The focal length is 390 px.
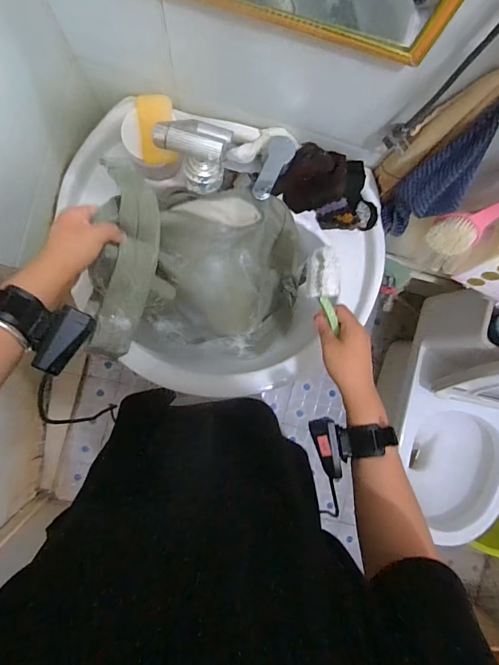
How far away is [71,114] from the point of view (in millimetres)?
585

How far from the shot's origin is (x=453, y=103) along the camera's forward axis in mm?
441

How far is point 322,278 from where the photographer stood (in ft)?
1.585

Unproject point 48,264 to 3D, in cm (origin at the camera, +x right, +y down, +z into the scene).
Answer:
(-20.7, -7.0, 40.4)

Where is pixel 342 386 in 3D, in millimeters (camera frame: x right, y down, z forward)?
(112, 65, 476)

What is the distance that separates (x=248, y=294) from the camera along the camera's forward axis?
2.190 feet

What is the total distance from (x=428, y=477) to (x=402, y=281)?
0.604 metres

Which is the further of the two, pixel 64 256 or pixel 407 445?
pixel 407 445

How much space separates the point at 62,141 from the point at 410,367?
0.964 m

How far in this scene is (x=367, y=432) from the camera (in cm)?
44.7

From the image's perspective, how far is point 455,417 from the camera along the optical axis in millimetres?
1179

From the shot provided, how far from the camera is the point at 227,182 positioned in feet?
1.947

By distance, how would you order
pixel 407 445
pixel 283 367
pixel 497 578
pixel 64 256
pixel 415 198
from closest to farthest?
pixel 64 256 → pixel 415 198 → pixel 283 367 → pixel 407 445 → pixel 497 578

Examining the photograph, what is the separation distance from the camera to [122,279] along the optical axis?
1.560 ft

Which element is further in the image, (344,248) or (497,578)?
(497,578)

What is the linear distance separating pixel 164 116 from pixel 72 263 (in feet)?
0.989

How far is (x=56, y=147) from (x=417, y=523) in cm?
67.4

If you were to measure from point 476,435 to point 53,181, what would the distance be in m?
1.200

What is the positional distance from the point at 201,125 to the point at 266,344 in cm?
36.3

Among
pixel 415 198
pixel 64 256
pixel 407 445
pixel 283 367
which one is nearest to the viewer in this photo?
pixel 64 256

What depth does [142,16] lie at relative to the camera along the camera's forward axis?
1.947ft

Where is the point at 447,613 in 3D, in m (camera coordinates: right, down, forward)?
(0.157, 0.223, 0.311)

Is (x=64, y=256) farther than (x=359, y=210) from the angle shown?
No
